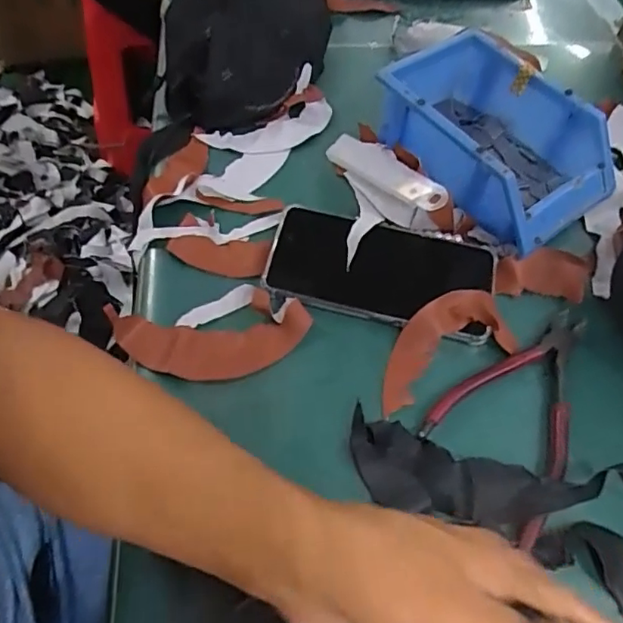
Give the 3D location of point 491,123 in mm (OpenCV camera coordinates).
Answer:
(163, -170, 498)

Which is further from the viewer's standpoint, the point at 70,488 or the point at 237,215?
the point at 237,215

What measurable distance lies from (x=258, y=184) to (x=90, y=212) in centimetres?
87.0

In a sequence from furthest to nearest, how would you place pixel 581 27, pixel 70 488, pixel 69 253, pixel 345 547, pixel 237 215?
1. pixel 69 253
2. pixel 581 27
3. pixel 237 215
4. pixel 70 488
5. pixel 345 547

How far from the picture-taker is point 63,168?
137.4 centimetres

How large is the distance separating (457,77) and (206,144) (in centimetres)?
23.6

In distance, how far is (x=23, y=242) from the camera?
1.131 m

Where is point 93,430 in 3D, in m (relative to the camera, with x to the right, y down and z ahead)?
(-0.100, 0.054, 0.262)

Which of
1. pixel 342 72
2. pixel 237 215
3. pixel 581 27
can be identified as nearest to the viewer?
pixel 237 215

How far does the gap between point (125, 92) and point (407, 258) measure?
3.487 ft

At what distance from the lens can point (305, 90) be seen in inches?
20.10

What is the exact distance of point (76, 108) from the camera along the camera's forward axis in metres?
1.560

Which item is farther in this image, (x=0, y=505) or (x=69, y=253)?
(x=69, y=253)

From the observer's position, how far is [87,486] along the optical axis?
0.264 meters

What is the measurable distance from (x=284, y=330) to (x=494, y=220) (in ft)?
0.603

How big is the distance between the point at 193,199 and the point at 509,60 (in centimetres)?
29.8

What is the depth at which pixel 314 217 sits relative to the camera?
43.1 cm

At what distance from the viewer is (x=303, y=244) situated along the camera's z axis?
421 mm

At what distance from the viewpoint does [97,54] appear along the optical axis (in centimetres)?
118.8

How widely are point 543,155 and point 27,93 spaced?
1.597 m

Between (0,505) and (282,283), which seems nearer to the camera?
(282,283)

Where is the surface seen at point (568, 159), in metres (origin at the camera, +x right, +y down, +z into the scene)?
(0.217, -0.128, 0.466)

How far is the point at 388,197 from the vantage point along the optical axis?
443mm
